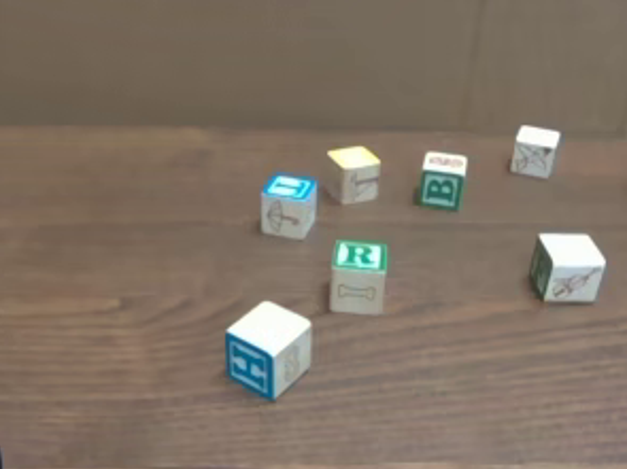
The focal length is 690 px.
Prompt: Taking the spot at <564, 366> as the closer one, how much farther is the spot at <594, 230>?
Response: Approximately 120mm.

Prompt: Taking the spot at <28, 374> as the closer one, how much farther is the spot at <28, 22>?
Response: Approximately 249mm.

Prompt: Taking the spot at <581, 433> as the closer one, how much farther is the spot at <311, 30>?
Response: Approximately 268mm.

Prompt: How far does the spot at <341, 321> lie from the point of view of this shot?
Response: Estimated at 385mm.

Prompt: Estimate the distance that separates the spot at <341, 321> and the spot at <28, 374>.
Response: I get 164mm.

